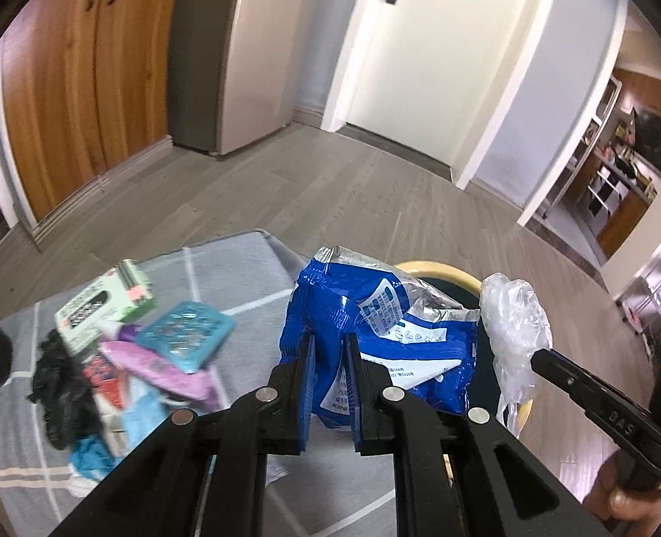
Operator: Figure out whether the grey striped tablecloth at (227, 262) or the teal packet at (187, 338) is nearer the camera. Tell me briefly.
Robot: The teal packet is closest.
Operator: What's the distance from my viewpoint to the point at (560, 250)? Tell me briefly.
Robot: Its depth is about 121.6 centimeters.
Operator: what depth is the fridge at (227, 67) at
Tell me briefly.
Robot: Roughly 64.0 centimeters.
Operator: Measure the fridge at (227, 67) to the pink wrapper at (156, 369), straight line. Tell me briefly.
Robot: Estimated: 87.2 centimeters.
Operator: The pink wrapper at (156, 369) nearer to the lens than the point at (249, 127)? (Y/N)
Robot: Y
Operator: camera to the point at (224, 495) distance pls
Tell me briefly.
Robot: I'd say 3.9 centimeters.
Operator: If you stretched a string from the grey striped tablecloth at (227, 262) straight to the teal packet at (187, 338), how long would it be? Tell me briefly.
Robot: It comes to 12.5 centimeters.
